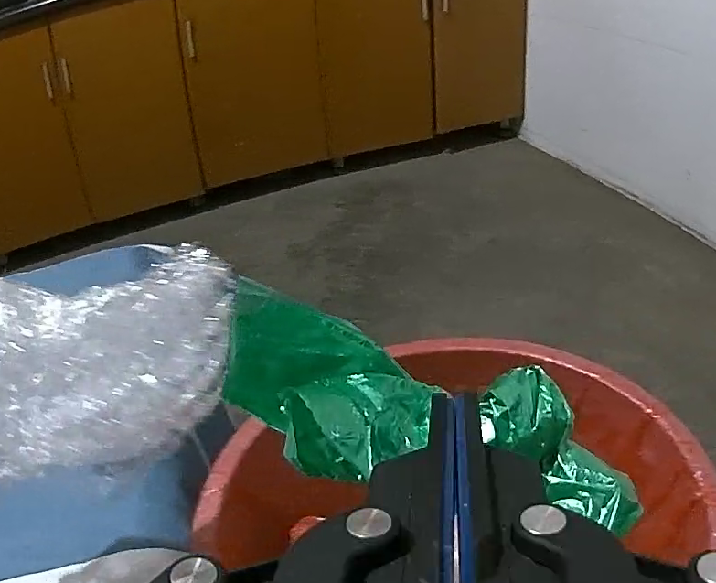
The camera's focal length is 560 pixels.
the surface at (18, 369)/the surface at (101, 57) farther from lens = The surface at (101, 57).
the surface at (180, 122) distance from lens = 158 centimetres.
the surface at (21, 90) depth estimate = 134 centimetres.
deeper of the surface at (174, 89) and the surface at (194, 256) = The surface at (174, 89).
